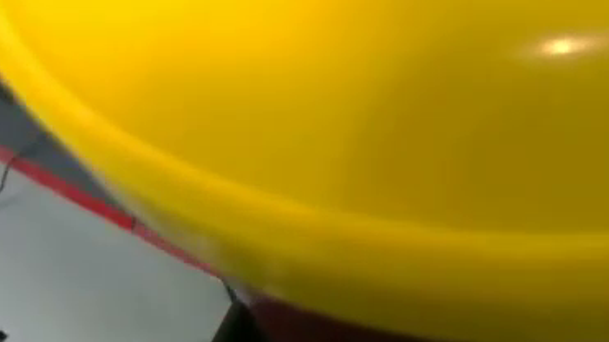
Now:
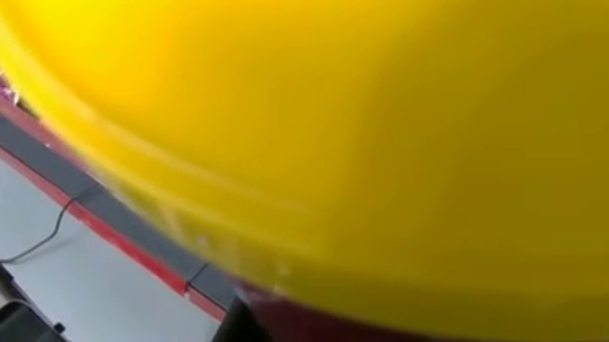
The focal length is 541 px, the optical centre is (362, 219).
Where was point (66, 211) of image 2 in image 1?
[10, 168]
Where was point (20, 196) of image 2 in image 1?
out of view
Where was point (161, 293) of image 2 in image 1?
[106, 237]
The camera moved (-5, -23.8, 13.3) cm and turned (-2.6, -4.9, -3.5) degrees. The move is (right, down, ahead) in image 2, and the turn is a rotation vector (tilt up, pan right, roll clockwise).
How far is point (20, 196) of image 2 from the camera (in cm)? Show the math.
Match in image 1: out of view, so can't triangulate
Estimated depth ≈ 148.8 cm
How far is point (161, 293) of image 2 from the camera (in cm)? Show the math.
Match in image 1: (106, 237)
Lens distortion: small
Corrected for the turn = (106, 237) rotated by (2.6, 4.9, 3.5) degrees = (161, 199)
Parallax in y = 199 − 293 = -94 px
Pixels from centre = 199 − 219 = -20 px
Depth = (focal length × move down − pixels from centre × move ahead) ÷ parallax = (541 × (-23.8) − (-20) × 13.3) ÷ (-94) = (-12875.8 − (-266)) ÷ (-94) = -12609.8 ÷ (-94) = 134.1 cm
